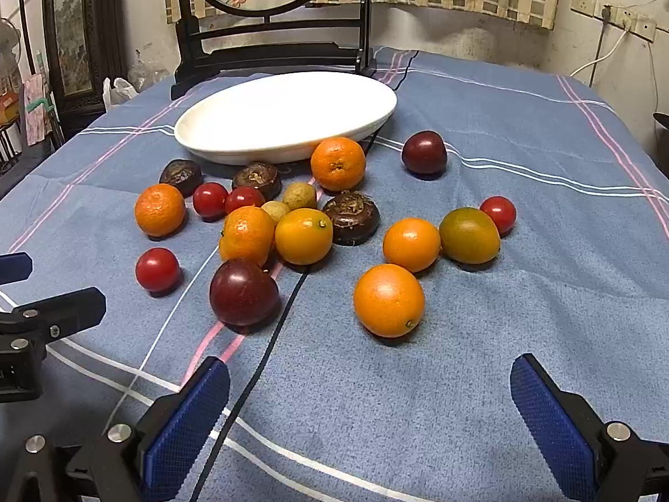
If the fingers spread to 50 mm, is the round orange citrus fruit @ (x=387, y=292) narrow enough for them?
yes
If the gripper picked up the plate @ (x=273, y=118), would it bring it closer to the camera or farther from the camera to place it at the round orange citrus fruit @ (x=387, y=292)?
closer
Which way along the image's horizontal axis does the round orange citrus fruit @ (x=387, y=292) need to go to meet the plate @ (x=273, y=118)? Reply with left or right.
left
Vertically in the frame, which direction is the round orange citrus fruit @ (x=387, y=292) from the plate @ (x=273, y=118): down or up?
down
